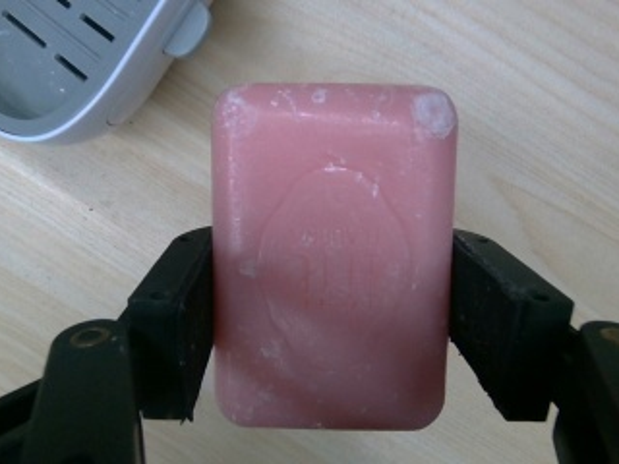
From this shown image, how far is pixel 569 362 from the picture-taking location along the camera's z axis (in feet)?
0.230

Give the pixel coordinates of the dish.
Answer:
(78, 87)

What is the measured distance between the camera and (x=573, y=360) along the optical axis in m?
0.069

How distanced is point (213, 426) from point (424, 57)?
0.194m

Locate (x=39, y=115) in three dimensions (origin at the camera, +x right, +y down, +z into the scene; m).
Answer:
(-0.097, -0.042, 0.146)

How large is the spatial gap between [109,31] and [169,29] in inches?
1.00

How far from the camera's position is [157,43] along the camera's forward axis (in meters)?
0.135

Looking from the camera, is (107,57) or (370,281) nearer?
(370,281)

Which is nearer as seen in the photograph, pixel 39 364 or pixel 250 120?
pixel 250 120

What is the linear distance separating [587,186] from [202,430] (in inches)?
8.17

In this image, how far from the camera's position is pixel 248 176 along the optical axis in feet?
0.266

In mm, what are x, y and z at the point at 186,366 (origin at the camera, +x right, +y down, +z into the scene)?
(-21, 23, 72)

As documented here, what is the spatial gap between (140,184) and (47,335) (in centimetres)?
8.6

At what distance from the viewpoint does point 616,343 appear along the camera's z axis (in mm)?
67

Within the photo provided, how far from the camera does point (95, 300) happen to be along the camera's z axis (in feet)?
0.627

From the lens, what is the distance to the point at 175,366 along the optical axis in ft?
0.230

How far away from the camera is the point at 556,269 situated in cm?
19.0

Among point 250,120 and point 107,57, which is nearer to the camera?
point 250,120
